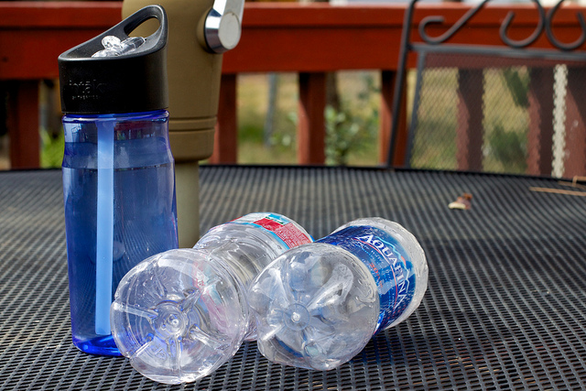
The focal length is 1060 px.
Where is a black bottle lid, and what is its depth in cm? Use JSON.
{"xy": [117, 71], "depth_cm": 63.8}
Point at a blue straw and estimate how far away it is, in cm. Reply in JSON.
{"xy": [104, 228], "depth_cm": 67.7}
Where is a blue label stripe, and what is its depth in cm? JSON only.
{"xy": [381, 266], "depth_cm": 69.4}
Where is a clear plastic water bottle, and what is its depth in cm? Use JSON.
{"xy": [113, 170], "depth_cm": 67.1}
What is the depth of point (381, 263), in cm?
69.6
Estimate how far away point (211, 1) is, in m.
0.771
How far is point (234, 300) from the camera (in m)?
0.671
